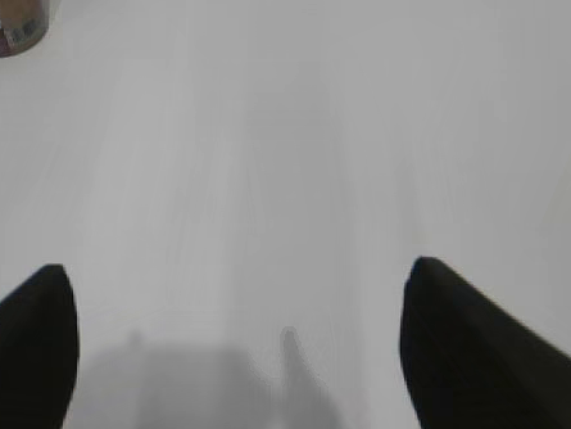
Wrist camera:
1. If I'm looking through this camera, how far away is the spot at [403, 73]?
The camera is 388 mm from the spot at [403, 73].
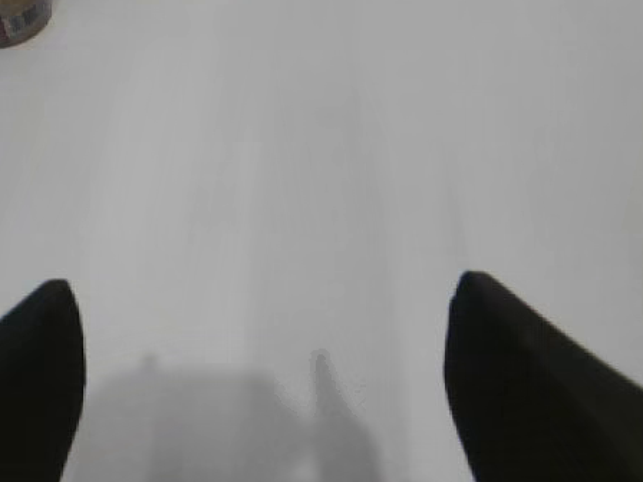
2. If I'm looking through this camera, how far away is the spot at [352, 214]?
The camera is 329 mm from the spot at [352, 214].
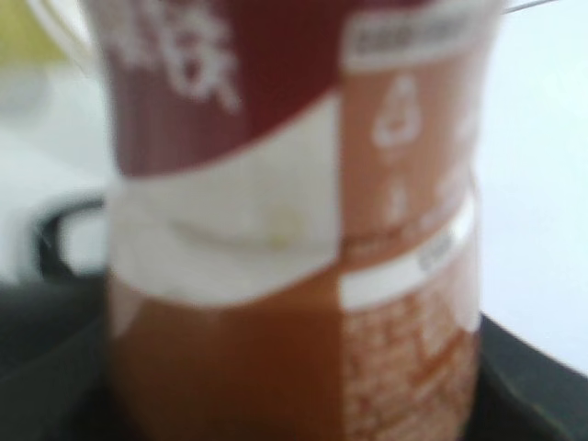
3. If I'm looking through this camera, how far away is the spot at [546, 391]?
The camera is 65 mm from the spot at [546, 391].
